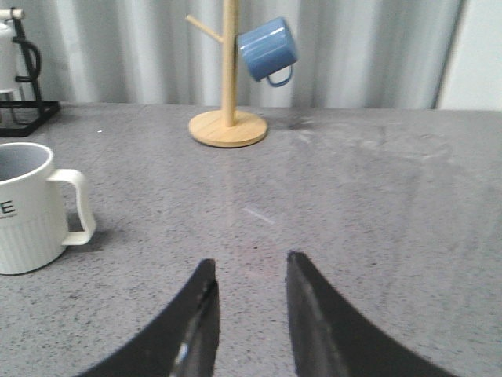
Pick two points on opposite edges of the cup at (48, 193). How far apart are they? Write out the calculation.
Actual span ~ 10.7 cm
Opposite edges: (48, 147), (48, 264)
Apparent span = 264 - 147 = 117 px
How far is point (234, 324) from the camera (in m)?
0.305
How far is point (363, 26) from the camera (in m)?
0.680
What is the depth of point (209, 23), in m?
0.657
